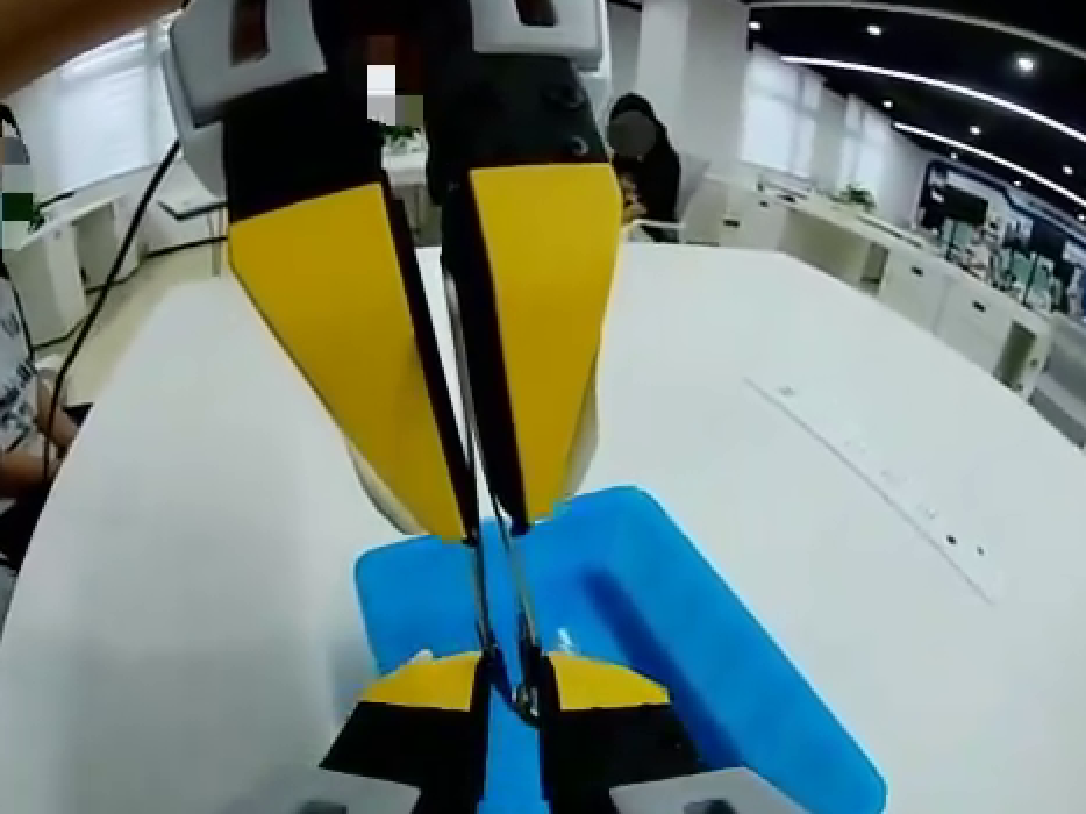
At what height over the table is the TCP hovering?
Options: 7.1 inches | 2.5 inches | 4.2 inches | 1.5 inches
2.5 inches
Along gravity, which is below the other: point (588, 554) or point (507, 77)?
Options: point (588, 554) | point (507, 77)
point (588, 554)
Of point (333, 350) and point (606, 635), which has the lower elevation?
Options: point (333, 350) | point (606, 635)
point (606, 635)
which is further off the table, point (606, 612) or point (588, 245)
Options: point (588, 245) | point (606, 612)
point (588, 245)
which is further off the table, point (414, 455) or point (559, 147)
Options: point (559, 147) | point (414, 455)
point (559, 147)
